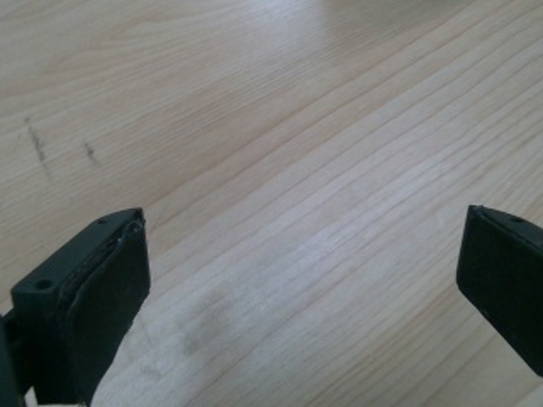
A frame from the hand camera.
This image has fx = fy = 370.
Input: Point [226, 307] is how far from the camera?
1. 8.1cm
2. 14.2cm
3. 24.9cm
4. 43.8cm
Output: 2
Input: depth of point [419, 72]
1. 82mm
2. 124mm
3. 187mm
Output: 3
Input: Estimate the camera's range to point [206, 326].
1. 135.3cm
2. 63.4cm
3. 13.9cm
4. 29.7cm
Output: 3
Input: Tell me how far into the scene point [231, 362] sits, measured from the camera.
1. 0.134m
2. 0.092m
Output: 1
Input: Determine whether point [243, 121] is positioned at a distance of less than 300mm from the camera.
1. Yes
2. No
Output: 1
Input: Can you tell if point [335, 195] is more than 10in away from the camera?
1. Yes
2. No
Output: 2
